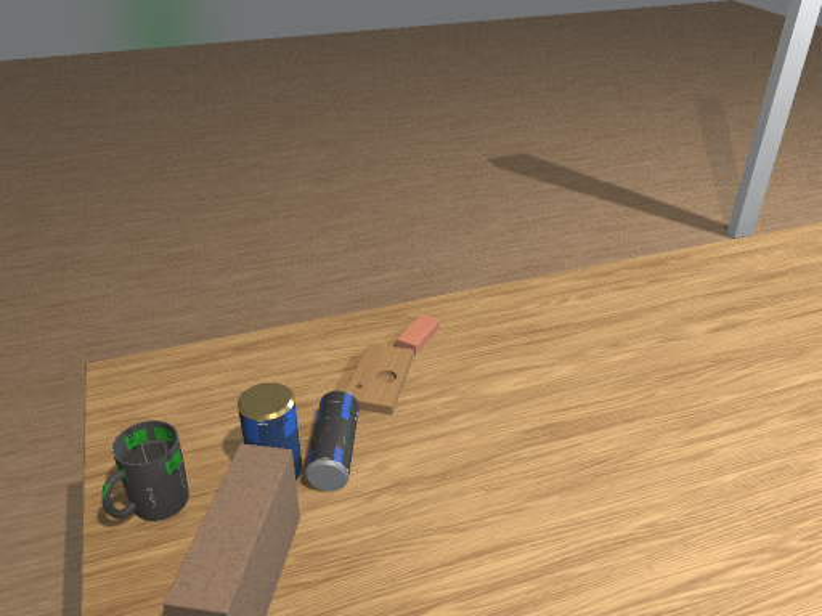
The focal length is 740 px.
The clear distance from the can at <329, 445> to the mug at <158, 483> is 140 millimeters.
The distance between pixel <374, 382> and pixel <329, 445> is 173 millimeters.
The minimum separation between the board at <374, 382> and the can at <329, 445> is 18 millimeters.
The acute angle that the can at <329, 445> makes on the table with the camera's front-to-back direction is 2 deg.
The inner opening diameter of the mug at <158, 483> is 68 millimeters.
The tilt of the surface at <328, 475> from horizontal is 90 deg.
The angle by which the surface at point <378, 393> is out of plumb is 90 deg.
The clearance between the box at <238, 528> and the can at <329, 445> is 41 millimeters.
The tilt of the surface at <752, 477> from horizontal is 0 deg.
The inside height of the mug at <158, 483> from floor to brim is 93 millimeters.
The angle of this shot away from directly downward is 56 deg.
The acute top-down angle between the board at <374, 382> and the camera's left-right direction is 77 deg.
